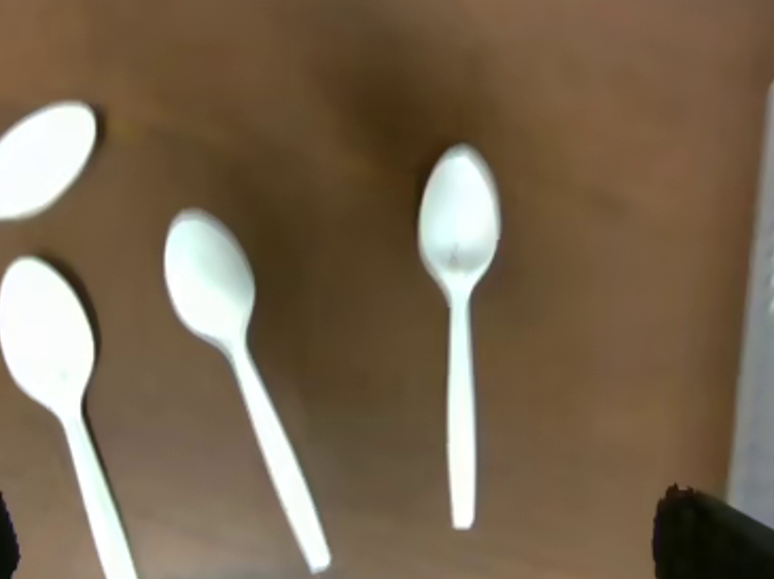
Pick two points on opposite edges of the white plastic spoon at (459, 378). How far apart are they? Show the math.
Actual span ≈ 17.4 cm
Edges: (459, 145), (459, 529)
Span in pixels = 529 - 145 = 384 px
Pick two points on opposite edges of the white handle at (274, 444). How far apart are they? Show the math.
Actual span ≈ 10.1 cm
Edges: (237, 349), (322, 568)
Span in pixels = √((322 - 237)² + (568 - 349)²) = 235 px
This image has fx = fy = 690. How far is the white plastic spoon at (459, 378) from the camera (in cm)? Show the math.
Depth = focal length · actual span / span in pixels = 690 · 17.4 / 384 = 31.3 cm
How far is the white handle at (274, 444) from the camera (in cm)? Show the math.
Depth = focal length · actual span / span in pixels = 690 · 10.1 / 235 = 29.7 cm
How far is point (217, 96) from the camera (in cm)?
34.1
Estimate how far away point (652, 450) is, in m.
0.313
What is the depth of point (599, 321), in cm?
32.6
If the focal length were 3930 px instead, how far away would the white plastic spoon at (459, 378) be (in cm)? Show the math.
Depth = focal length · actual span / span in pixels = 3930 · 17.4 / 384 = 178.1 cm
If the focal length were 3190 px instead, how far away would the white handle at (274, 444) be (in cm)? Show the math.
Depth = focal length · actual span / span in pixels = 3190 · 10.1 / 235 = 137.1 cm
